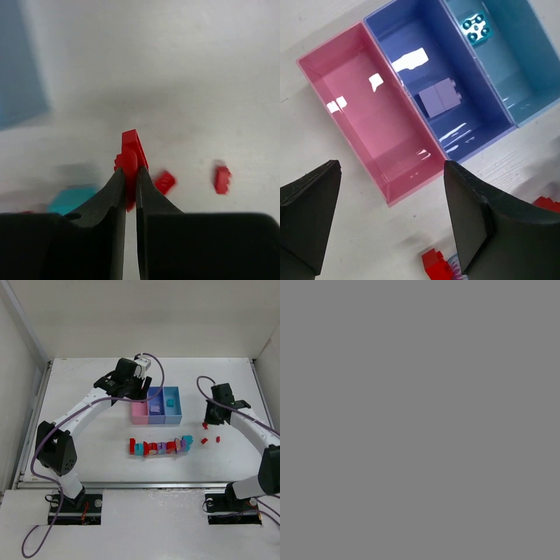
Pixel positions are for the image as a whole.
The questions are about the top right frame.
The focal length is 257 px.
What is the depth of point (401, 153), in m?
0.317
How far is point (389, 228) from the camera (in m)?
0.326
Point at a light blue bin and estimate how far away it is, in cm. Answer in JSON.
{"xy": [515, 55], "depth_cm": 31.1}
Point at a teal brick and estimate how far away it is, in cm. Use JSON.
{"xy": [477, 28], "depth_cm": 28.8}
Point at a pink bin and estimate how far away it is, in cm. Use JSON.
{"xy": [366, 114], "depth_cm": 31.1}
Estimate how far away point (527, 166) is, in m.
0.330
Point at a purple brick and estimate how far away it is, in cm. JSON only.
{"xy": [437, 99], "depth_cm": 28.2}
